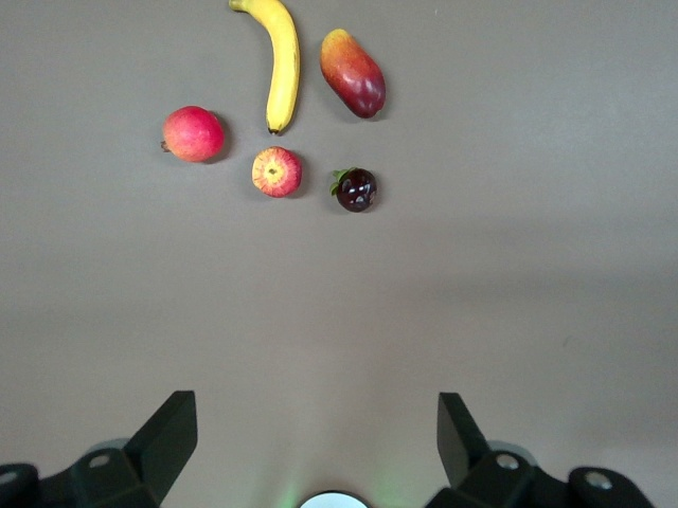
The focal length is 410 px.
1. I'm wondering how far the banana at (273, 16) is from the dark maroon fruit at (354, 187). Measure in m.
0.252 m
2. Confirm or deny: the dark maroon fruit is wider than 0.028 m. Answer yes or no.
yes
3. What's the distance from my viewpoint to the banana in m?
0.545 m
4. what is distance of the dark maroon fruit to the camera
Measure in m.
0.563 m
